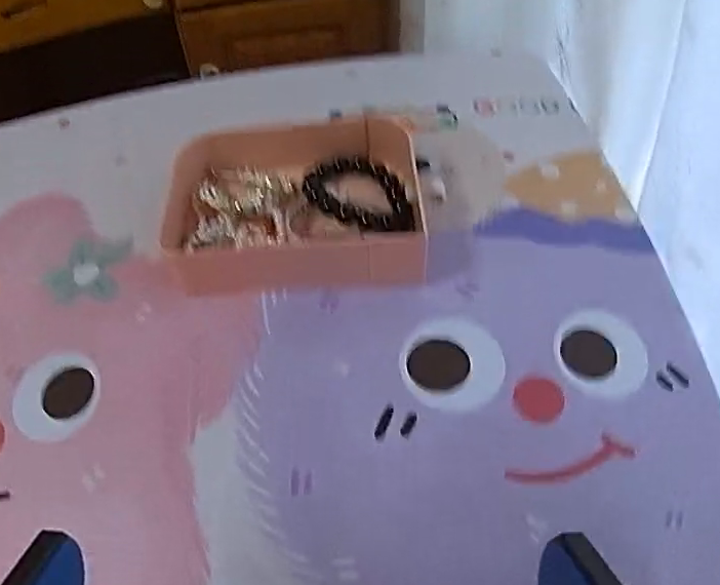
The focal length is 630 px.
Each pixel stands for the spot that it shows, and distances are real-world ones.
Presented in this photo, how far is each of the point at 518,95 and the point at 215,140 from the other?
11.29 inches

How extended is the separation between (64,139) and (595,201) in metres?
0.494

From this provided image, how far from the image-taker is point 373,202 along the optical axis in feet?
1.518

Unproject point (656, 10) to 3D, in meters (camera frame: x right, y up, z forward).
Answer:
(0.223, 0.215, 0.399)

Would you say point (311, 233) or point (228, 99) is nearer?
point (311, 233)

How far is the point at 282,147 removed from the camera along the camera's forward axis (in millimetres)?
490

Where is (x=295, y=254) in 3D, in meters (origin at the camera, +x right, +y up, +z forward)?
(-0.041, 0.025, 0.403)

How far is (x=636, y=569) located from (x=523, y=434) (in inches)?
4.21

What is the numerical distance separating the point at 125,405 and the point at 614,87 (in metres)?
0.445

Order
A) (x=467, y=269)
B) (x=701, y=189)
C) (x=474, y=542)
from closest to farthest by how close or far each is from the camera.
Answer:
(x=474, y=542) < (x=701, y=189) < (x=467, y=269)

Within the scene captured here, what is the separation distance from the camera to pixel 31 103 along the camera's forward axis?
1272 mm

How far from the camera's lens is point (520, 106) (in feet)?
1.830

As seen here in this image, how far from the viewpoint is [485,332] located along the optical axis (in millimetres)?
408

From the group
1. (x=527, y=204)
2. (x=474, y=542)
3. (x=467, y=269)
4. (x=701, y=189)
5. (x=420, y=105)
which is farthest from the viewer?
(x=420, y=105)

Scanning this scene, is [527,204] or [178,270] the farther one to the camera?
[527,204]

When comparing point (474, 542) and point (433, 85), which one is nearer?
point (474, 542)

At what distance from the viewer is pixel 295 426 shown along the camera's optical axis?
371 millimetres

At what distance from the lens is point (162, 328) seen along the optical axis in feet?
1.374

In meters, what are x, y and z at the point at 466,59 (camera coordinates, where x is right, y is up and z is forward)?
(0.111, 0.241, 0.610)

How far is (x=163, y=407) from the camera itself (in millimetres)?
381

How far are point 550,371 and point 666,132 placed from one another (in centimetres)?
18.7

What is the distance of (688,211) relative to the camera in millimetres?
382

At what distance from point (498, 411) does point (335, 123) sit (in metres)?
0.249
